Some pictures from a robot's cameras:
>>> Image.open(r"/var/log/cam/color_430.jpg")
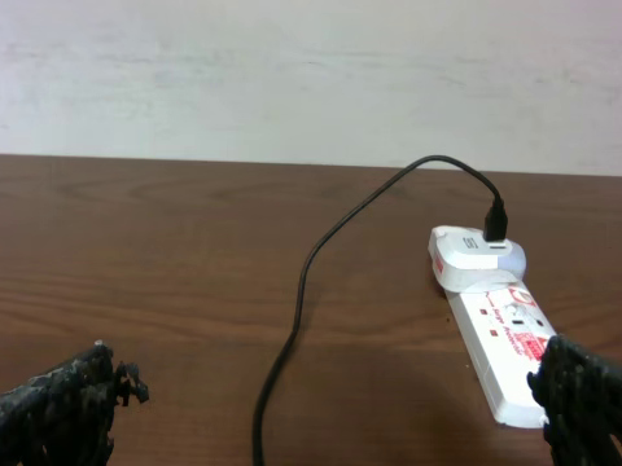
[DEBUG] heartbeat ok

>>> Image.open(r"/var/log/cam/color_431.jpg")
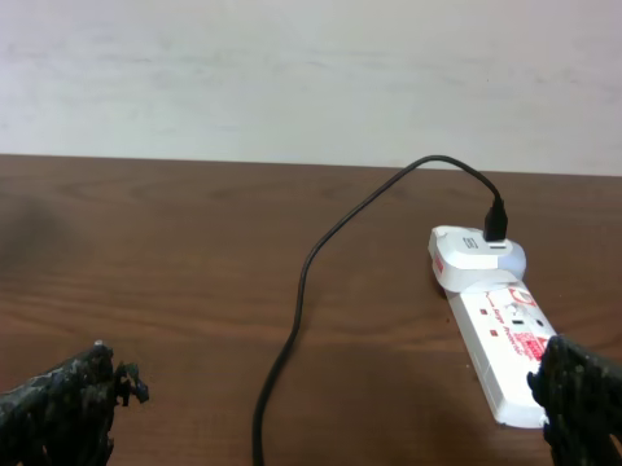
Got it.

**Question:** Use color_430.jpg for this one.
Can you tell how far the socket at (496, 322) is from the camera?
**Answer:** 313 mm

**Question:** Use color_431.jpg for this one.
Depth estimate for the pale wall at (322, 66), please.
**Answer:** 551 mm

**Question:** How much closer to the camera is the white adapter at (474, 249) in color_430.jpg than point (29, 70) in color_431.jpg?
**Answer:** 226 mm

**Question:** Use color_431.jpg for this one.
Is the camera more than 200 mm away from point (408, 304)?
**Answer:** yes

